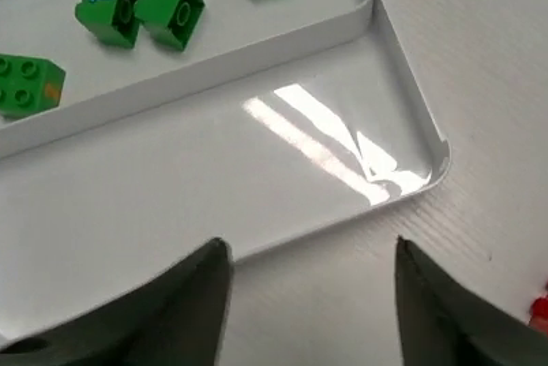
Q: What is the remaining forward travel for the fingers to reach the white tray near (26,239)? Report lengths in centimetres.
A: 8.3
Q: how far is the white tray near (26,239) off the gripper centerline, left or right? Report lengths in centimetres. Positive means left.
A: 16.6
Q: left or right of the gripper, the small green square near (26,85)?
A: left
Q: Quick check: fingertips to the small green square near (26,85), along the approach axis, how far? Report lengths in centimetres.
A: 14.1
